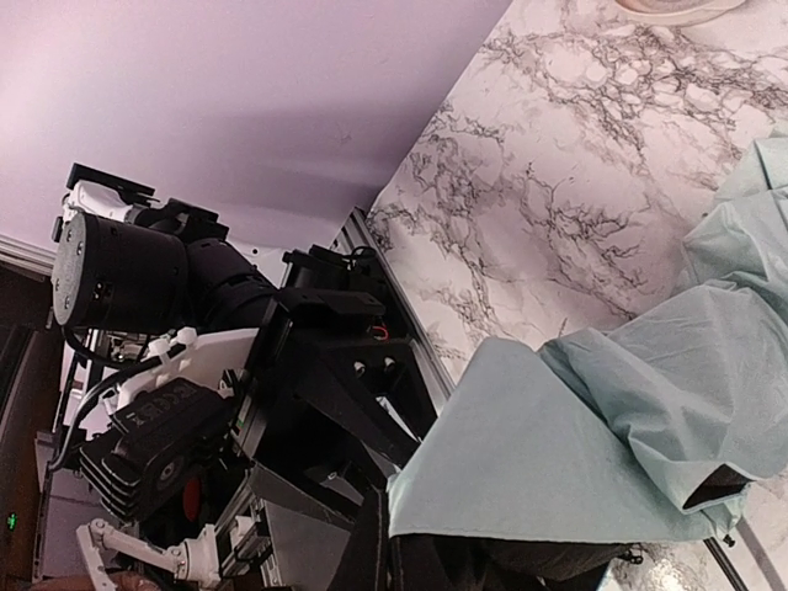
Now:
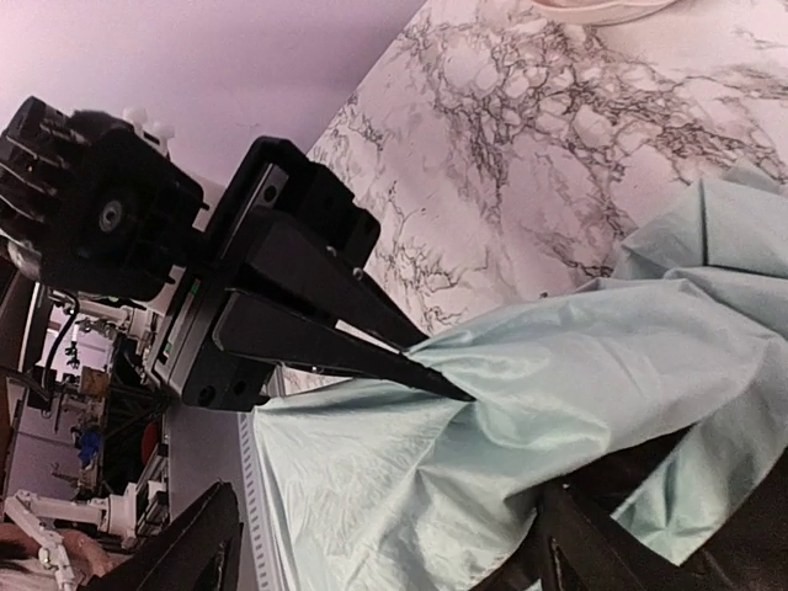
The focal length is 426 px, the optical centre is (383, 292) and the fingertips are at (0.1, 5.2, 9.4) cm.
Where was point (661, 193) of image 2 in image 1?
[765, 133]
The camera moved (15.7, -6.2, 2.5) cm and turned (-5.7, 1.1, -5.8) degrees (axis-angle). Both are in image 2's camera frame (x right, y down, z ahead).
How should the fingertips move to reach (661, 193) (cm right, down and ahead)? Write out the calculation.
In image 1: (765, 133)
Lens distortion: too large to triangulate
Depth ≈ 19.1 cm
Right of the camera ≈ 14.9 cm
Down from the camera ≈ -5.3 cm
Offset = (right, down, depth) - fingertips = (14.9, -5.3, 19.1) - (0.1, 5.2, 9.4) = (14.8, -10.5, 9.7) cm
Between the fingers? no
